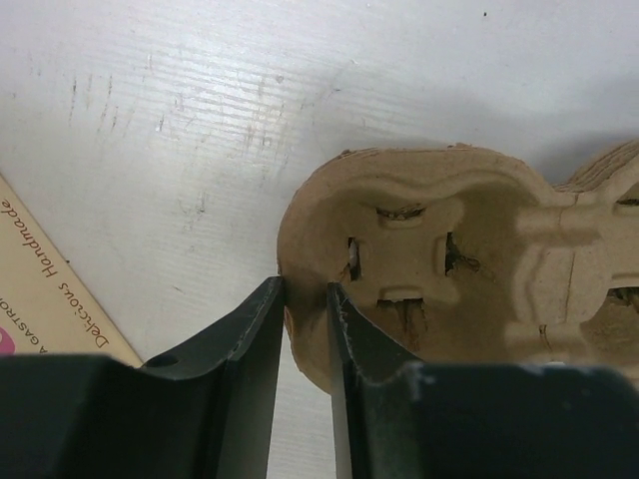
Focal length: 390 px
what is distance between point x=587, y=88 and the cardboard carrier located at x=419, y=269

around 11.4 cm

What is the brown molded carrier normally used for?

It is normally used to hold several cups upright while they are being carried.

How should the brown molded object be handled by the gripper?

It should be gripped gently by its rim so that the molded material is not crushed or torn.

How far from the camera would you say point x=627, y=288 is?

around 18.9 cm

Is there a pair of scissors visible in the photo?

No, there is not.

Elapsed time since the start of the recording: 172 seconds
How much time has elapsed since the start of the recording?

A total of 172 seconds has elapsed since the start of the recording.

